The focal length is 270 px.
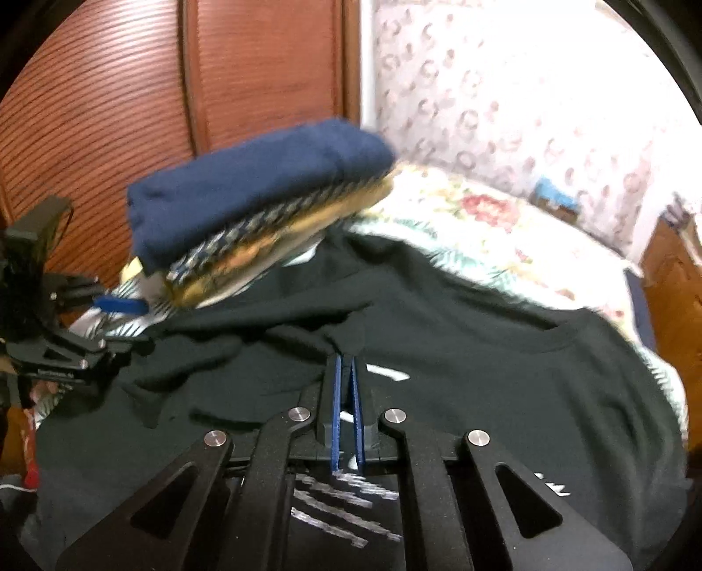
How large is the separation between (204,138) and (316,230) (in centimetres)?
68.9

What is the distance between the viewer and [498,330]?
191 mm

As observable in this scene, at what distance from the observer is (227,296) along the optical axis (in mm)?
229

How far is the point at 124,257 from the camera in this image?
2.046 ft

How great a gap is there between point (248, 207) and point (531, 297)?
27.9 centimetres

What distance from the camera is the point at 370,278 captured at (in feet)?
0.717

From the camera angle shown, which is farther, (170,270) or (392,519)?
(170,270)

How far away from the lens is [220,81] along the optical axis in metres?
0.587

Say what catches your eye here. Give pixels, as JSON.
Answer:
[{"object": "wooden slatted door", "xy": [131, 110]}]

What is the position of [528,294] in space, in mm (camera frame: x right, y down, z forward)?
(189, 3, 229)

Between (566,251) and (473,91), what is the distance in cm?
131.5

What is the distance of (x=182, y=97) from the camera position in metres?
0.541

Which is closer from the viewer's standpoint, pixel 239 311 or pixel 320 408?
pixel 320 408

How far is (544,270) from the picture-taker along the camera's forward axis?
0.692m

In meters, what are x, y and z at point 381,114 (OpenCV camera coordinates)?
(0.302, -1.421, 1.825)

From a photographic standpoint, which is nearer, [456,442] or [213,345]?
[456,442]

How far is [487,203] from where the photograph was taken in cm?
101.1

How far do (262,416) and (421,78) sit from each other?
2.164 metres
